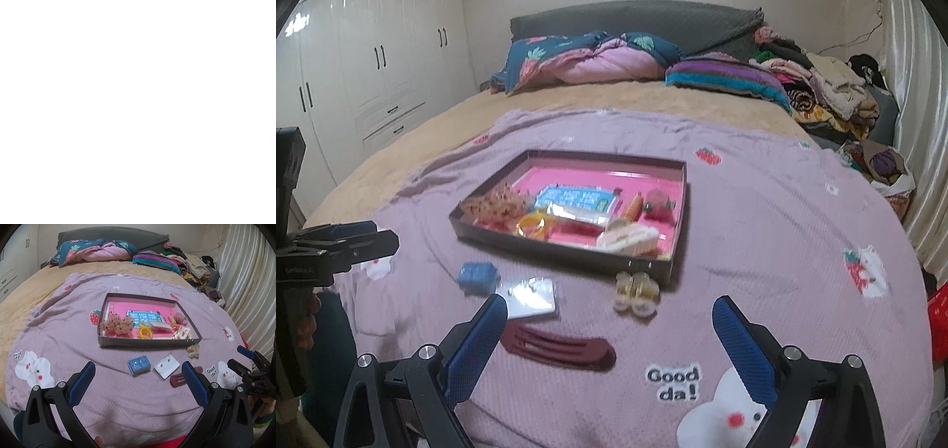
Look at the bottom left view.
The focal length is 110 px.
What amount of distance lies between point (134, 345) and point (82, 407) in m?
0.189

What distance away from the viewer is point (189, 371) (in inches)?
3.58

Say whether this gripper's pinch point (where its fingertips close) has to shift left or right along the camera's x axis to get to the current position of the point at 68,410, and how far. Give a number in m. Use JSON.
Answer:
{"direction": "left", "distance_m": 0.040}

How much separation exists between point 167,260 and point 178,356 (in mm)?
1265

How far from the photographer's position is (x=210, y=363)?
0.279m

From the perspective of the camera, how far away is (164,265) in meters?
1.054

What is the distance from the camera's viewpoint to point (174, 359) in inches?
10.13

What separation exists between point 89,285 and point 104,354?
15.52 inches

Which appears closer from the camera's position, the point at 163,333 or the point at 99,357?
the point at 99,357

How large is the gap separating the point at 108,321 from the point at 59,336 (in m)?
0.157

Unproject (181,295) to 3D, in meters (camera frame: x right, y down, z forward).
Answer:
(0.258, -0.227, 0.571)

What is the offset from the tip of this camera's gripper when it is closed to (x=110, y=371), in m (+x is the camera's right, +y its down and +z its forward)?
(-0.058, 0.049, 0.086)

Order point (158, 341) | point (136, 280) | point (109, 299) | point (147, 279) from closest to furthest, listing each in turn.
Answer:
point (158, 341) < point (109, 299) < point (136, 280) < point (147, 279)

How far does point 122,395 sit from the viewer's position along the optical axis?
0.187 m

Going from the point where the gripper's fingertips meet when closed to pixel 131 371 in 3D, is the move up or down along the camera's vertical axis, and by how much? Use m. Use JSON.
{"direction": "down", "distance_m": 0.047}

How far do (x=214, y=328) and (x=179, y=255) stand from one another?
5.596 ft

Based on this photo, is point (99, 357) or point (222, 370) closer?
point (99, 357)

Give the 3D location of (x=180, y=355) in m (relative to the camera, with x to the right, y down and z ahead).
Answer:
(0.120, 0.062, 0.281)

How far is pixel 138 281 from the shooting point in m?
0.586

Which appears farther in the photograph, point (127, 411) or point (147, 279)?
point (147, 279)

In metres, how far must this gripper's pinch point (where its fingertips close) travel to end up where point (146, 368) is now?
0.104

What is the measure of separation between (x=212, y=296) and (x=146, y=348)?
1658 mm

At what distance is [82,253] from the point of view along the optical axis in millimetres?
805

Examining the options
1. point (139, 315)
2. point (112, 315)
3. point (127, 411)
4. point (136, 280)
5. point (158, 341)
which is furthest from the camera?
point (136, 280)

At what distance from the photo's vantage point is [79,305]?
336mm

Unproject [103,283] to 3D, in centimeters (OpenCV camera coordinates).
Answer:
(-18.1, -26.4, 49.3)

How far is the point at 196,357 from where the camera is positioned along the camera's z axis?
0.288 meters
